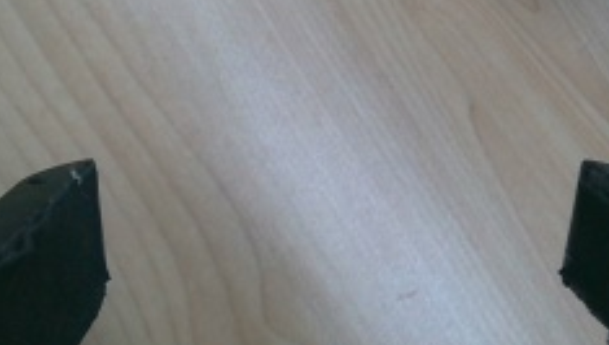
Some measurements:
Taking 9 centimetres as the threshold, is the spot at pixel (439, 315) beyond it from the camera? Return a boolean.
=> True
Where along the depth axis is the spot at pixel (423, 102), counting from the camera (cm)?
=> 21.6 centimetres
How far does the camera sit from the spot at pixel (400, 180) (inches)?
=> 8.3 inches
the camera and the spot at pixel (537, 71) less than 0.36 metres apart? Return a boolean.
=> True
